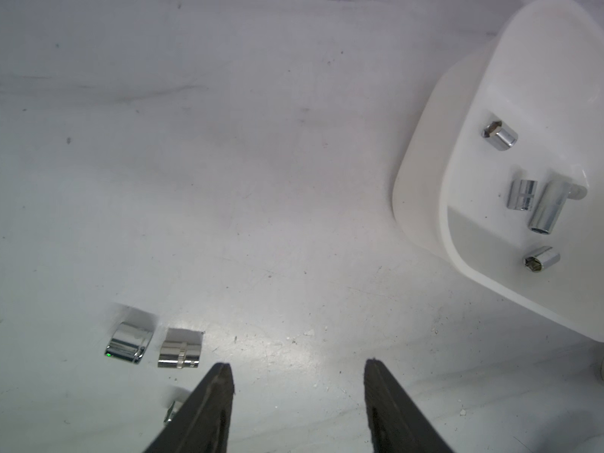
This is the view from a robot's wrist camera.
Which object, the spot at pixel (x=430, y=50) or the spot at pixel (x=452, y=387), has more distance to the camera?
spot at pixel (x=452, y=387)

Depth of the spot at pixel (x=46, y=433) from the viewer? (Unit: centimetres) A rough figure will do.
16

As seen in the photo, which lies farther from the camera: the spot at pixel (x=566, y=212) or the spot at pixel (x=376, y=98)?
spot at pixel (x=566, y=212)

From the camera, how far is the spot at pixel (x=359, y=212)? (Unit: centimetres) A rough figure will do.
21

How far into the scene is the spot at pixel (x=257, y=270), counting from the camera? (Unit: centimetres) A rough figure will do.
19

